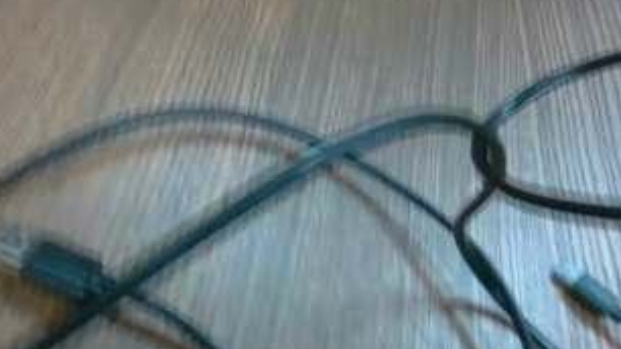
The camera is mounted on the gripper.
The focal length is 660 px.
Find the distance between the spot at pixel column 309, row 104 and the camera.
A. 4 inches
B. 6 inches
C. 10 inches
C. 10 inches

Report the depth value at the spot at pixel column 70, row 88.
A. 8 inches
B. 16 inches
A. 8 inches

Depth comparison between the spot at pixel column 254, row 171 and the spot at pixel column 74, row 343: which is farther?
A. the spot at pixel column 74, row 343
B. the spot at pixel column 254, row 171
B. the spot at pixel column 254, row 171

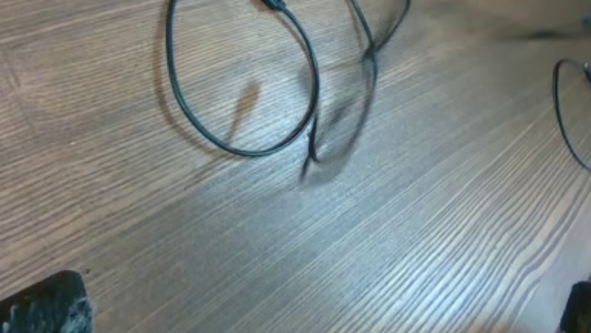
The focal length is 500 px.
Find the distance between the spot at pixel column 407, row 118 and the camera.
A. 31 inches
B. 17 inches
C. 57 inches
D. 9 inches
B. 17 inches

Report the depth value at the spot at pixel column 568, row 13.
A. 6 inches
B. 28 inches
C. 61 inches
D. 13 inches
B. 28 inches

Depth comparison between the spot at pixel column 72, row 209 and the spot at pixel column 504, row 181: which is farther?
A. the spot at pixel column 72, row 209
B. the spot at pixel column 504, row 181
B. the spot at pixel column 504, row 181

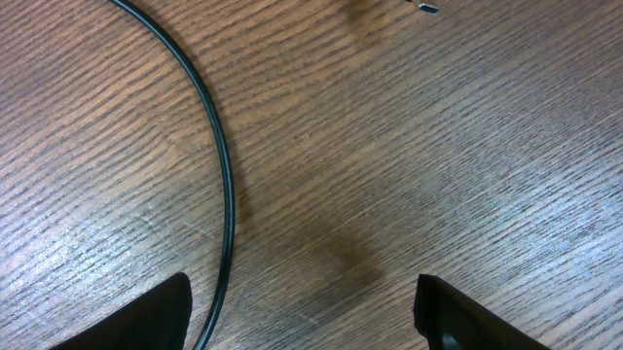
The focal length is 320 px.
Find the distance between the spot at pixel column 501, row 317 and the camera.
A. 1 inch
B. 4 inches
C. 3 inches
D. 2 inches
B. 4 inches

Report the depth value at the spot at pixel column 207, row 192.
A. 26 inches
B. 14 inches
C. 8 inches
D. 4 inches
D. 4 inches

